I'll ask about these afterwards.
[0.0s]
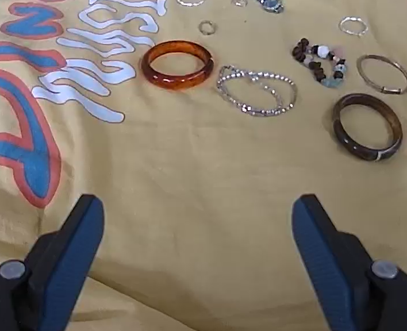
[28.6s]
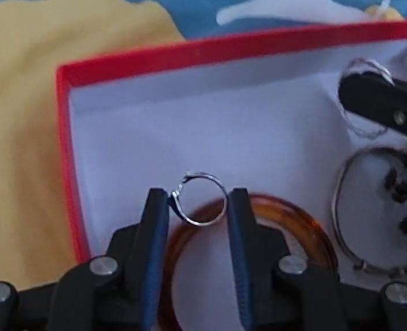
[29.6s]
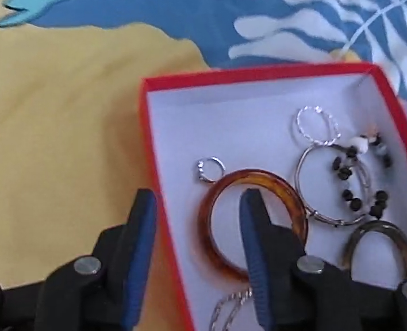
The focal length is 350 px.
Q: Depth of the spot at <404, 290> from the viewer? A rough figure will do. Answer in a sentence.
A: The spot at <404, 290> lies at roughly 7 cm from the camera.
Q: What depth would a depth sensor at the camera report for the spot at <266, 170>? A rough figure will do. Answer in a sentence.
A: In this image, the depth of the spot at <266, 170> is roughly 24 cm.
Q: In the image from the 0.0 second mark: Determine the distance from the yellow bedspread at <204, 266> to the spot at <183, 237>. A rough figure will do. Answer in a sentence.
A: The 3D distance between the yellow bedspread at <204, 266> and the spot at <183, 237> comes to 3 cm.
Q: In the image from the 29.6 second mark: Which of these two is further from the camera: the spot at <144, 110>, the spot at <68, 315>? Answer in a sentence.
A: Comparing the spot at <144, 110> with the spot at <68, 315>, the object at greater depth is the spot at <144, 110>.
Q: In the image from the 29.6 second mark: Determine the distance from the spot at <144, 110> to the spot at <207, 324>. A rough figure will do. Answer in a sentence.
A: The Euclidean distance from the spot at <144, 110> to the spot at <207, 324> measures 13 cm.
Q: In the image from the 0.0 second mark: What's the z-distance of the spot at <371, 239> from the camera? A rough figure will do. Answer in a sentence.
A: The spot at <371, 239> sits 25 cm from the camera.
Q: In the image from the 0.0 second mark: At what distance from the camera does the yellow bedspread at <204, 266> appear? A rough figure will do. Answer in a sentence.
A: The depth of the yellow bedspread at <204, 266> is 24 cm.
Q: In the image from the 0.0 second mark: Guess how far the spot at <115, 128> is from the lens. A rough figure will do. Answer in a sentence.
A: Looking through the camera, the spot at <115, 128> is about 31 cm away.
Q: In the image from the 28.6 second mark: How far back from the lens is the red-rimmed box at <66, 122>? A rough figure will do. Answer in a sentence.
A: The camera is separated from the red-rimmed box at <66, 122> by 11 cm.
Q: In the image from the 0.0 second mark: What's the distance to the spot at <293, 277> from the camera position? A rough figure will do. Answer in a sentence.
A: The photo places the spot at <293, 277> at a depth of 24 cm.
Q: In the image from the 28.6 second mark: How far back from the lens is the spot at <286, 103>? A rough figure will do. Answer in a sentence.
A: The camera depth at the spot at <286, 103> is 16 cm.
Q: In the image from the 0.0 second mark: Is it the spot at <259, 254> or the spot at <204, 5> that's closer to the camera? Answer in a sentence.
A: Comparing the spot at <259, 254> with the spot at <204, 5>, the nearer to the camera is the spot at <259, 254>.
